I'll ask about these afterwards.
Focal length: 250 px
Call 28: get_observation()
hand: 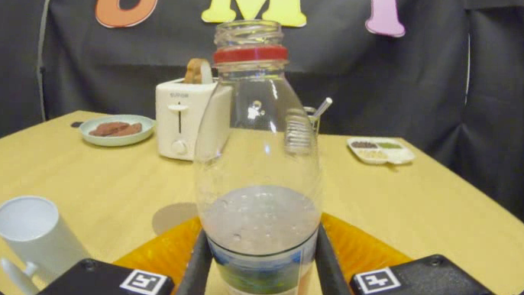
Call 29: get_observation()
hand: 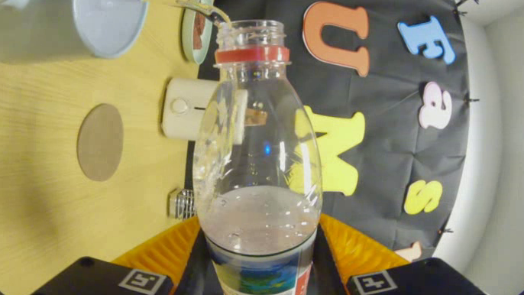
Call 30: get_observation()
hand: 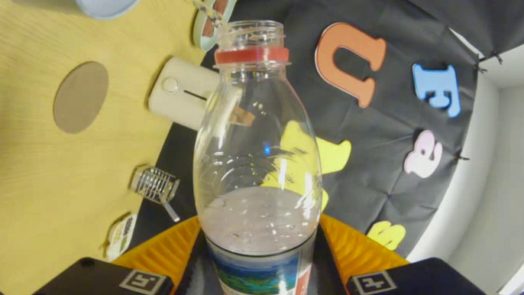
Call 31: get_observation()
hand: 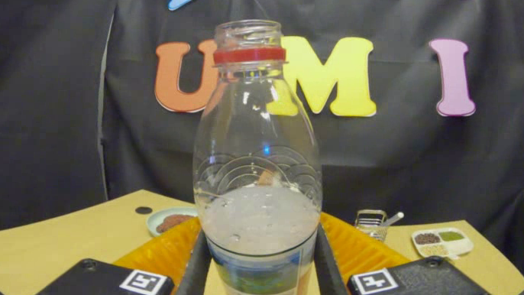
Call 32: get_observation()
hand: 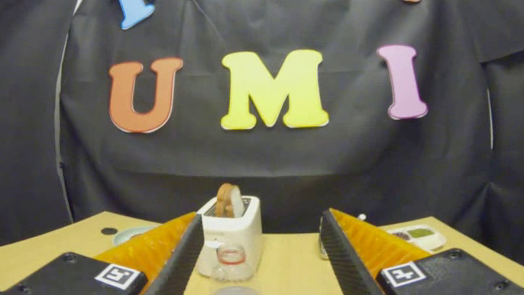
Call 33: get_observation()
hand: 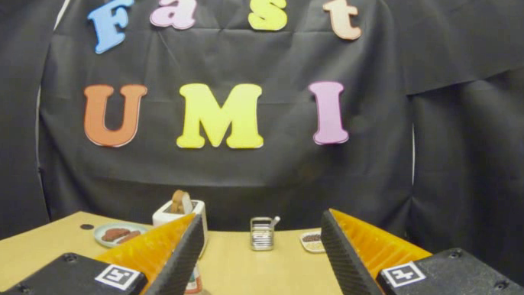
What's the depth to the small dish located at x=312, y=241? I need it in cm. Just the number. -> 75.5
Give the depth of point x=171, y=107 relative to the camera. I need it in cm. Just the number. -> 98.7
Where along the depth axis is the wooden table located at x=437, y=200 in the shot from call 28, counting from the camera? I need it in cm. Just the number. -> 35.9
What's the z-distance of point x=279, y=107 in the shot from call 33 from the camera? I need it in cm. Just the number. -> 101.2
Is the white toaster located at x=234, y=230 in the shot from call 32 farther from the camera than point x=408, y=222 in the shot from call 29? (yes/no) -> no
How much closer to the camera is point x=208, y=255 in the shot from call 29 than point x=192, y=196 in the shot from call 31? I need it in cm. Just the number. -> 76.7
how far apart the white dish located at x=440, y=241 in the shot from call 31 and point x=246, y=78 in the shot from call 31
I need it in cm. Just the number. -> 66.8
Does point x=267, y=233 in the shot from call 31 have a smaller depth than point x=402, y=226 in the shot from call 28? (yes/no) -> yes
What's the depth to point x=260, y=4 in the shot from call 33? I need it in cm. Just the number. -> 105.5
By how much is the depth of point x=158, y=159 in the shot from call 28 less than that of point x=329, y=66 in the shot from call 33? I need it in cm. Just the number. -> 57.7
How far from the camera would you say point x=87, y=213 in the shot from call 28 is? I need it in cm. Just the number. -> 28.3
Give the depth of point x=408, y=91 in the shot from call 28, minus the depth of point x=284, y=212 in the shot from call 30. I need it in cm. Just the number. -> 64.7
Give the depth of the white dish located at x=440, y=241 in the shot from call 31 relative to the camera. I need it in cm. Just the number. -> 46.7
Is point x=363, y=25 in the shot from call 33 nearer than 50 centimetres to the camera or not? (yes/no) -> no
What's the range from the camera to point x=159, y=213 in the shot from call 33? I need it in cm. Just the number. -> 66.2
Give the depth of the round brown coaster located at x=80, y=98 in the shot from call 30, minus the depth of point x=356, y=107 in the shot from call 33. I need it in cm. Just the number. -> -76.6
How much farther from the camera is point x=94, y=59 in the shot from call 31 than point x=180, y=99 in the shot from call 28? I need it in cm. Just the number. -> 50.2
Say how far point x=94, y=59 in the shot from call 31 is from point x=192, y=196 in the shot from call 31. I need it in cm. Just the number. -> 86.7
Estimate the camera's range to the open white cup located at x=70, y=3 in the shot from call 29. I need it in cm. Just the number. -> 6.7
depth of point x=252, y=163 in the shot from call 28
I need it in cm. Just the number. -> 9.6
